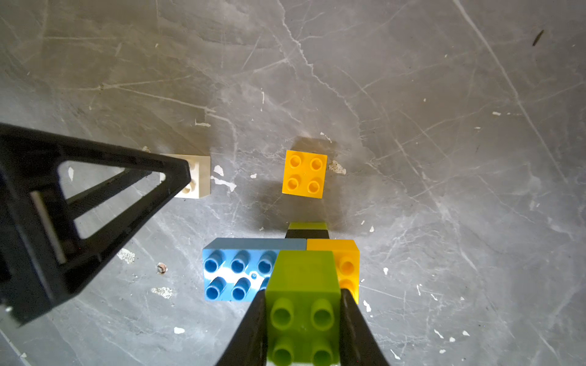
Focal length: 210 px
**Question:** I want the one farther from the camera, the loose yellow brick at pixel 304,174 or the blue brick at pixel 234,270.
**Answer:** the loose yellow brick

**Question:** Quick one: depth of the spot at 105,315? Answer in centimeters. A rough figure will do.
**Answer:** roughly 18 centimeters

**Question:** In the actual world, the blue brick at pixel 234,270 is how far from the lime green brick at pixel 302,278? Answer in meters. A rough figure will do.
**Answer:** roughly 0.05 meters

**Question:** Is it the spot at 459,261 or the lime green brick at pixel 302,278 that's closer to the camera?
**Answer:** the lime green brick at pixel 302,278

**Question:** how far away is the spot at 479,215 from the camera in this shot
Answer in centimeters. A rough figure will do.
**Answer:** roughly 16 centimeters

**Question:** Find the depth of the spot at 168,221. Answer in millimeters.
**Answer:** roughly 167 millimeters

